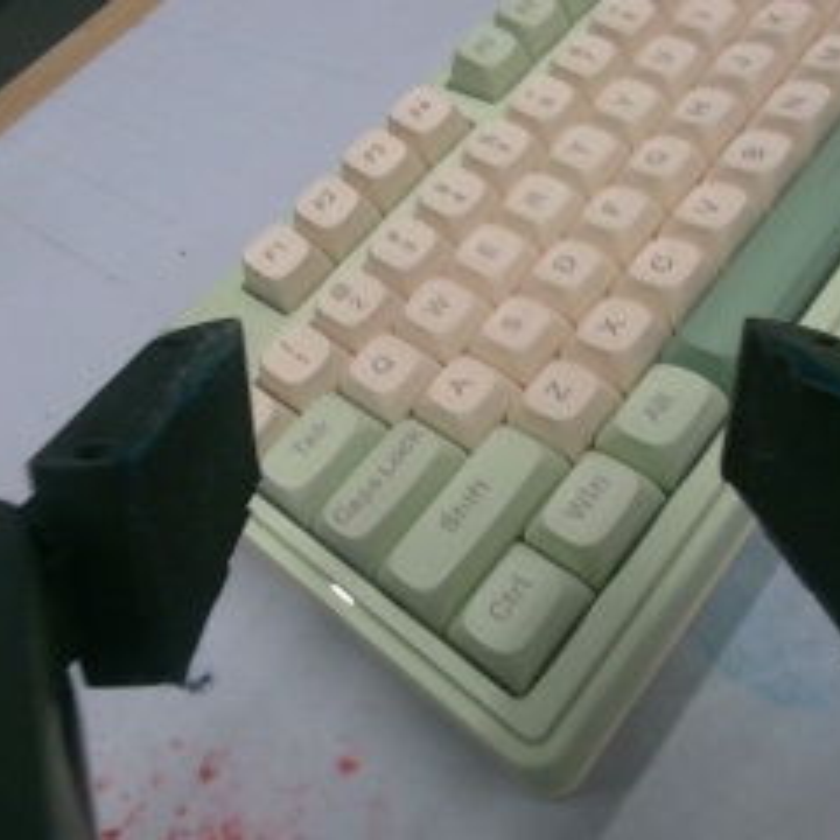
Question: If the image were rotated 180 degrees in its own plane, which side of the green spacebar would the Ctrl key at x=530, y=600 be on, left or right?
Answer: Right

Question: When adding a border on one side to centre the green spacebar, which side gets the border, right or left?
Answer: Right

